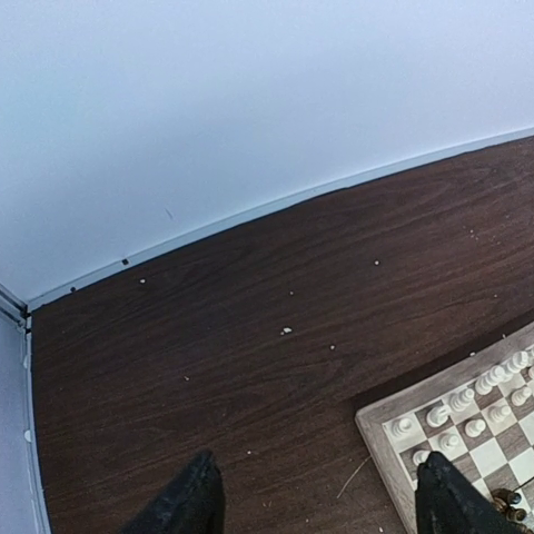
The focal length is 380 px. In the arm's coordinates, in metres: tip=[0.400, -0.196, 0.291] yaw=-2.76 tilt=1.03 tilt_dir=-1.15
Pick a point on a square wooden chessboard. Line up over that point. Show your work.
Square wooden chessboard: at (522, 453)
Going straight down, the gripper lands at: (338, 494)
Error right in the image ≈ 0.182 m
Error up in the image ≈ 0.021 m
Image right, in the arm's axes = (cos(yaw), sin(yaw)) = (cos(-2.76), sin(-2.76)) = (-0.928, -0.372)
Image up, in the arm's axes = (-sin(yaw), cos(yaw)) = (0.372, -0.928)
Move = error right × image right + error up × image up = 0.182 × (-0.928, -0.372) + 0.021 × (0.372, -0.928) = (-0.161, -0.087) m
Goal = tip + move = (0.400, -0.196) + (-0.161, -0.087) = (0.239, -0.283) m
Length of the move = √((-0.161)² + (-0.087)²) = 0.183 m
Lined up before the move (within 0.02 m)? 0.183 ≥ 0.02, so no
